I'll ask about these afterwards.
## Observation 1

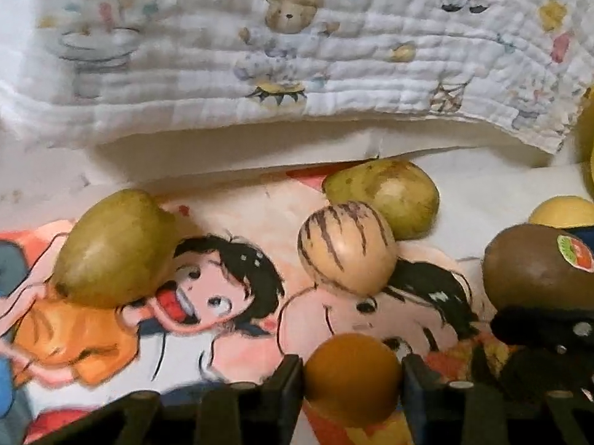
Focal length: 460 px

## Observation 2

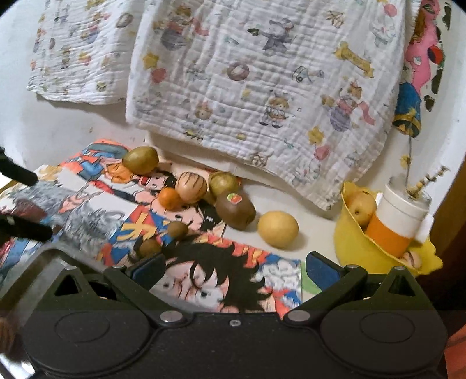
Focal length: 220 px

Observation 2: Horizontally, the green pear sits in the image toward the left.
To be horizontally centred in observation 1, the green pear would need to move right.
